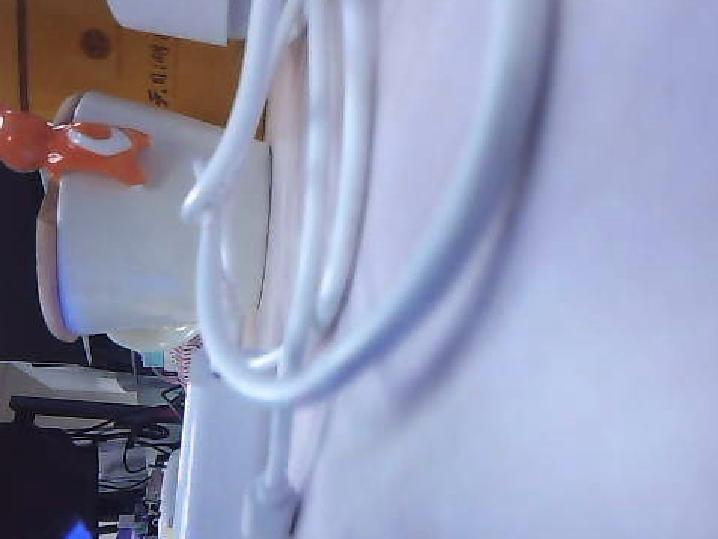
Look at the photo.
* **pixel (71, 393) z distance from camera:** 1556 mm
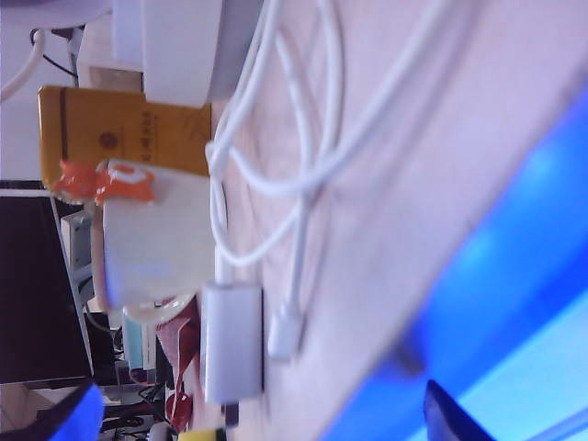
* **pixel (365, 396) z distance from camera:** 104 mm
